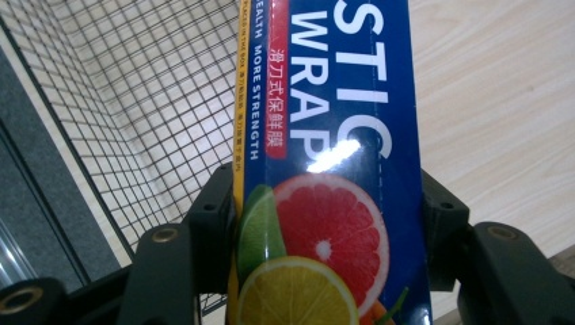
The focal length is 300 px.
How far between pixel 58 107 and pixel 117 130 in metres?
0.045

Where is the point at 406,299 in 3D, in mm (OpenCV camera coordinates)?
(28, 32, 69)

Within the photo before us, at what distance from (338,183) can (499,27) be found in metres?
0.300

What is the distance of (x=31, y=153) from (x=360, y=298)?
111.3 cm

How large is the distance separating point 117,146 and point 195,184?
0.237 ft

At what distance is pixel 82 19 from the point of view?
251mm

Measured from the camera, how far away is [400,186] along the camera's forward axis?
0.075 m

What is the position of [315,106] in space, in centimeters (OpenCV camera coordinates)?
(0.7, -1.5, 7.6)

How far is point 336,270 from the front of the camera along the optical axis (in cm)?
6.8

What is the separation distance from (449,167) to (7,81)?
116.7 centimetres

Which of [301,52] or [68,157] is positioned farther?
[68,157]

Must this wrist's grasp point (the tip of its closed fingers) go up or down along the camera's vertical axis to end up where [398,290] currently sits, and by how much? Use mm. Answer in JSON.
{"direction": "down", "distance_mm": 23}

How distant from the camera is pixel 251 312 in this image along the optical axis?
6.6 centimetres

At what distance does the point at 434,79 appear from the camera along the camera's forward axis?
269mm

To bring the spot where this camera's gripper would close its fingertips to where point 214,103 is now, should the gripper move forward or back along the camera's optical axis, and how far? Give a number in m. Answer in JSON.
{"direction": "forward", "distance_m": 0.146}

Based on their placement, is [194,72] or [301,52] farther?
[194,72]

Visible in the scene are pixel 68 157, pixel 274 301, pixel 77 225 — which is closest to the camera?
pixel 274 301

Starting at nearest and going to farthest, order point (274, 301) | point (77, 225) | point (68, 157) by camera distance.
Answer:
point (274, 301) → point (68, 157) → point (77, 225)

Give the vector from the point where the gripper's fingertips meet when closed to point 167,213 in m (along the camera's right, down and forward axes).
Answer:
(-0.115, 0.037, 0.144)

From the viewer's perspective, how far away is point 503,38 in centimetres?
27.0

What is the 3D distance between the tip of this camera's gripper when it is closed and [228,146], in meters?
0.162

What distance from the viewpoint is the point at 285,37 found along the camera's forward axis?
3.15 inches

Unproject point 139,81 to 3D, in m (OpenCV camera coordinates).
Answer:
(-0.130, -0.071, 0.255)

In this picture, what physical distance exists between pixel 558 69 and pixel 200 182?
0.347 m

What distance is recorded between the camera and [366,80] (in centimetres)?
8.0

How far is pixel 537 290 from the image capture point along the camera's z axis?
0.169 feet
